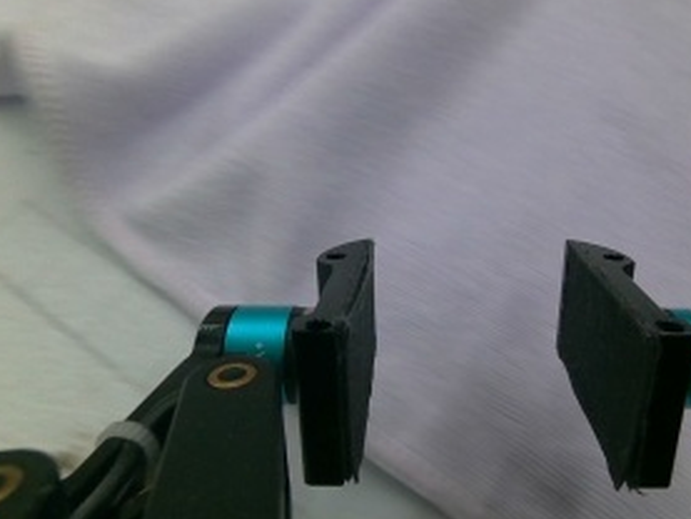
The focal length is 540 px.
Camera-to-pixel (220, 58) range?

197 millimetres

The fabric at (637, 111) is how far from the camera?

163 millimetres

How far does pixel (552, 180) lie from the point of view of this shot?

153 millimetres

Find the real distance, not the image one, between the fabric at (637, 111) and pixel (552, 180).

43 millimetres

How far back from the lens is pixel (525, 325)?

130 millimetres

